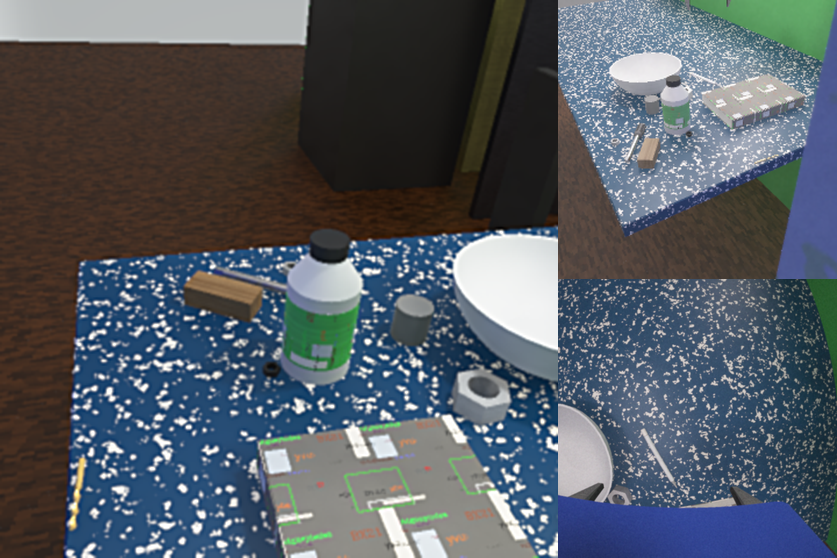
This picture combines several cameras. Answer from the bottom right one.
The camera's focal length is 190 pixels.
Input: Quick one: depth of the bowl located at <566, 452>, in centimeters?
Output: 30.6 cm or so.
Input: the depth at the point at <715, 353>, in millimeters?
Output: Maybe 303 mm.
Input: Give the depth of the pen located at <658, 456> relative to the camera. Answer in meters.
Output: About 0.314 m from the camera.
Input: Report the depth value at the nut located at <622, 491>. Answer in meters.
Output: 0.307 m, roughly.
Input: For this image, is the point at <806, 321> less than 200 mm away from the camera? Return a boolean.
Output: False
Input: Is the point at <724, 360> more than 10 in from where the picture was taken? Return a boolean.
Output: True
